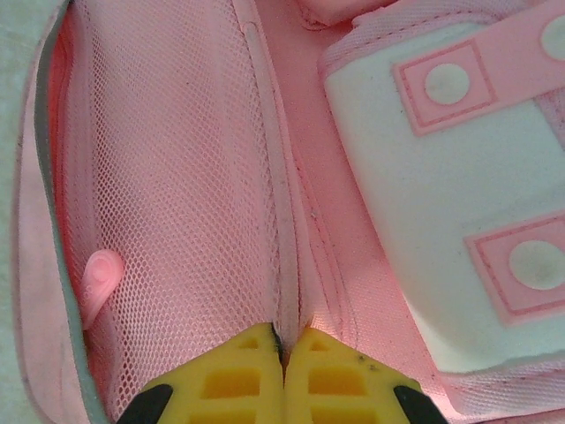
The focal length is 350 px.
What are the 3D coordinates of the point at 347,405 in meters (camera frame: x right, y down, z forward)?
(0.011, 0.033, 0.059)

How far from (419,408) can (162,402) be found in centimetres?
4.4

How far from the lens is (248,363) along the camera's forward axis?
7.2 cm

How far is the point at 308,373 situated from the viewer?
69mm

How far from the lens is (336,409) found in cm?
5.8

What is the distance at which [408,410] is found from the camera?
0.06 meters

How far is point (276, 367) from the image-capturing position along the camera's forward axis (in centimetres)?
7.0

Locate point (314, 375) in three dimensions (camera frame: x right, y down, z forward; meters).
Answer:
(0.006, 0.033, 0.069)

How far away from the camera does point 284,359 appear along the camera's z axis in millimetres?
75

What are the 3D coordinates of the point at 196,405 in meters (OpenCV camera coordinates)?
(-0.015, 0.033, 0.059)

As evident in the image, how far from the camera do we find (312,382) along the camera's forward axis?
0.232ft

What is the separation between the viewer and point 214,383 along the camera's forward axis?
69mm

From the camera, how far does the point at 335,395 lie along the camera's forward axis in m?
0.07
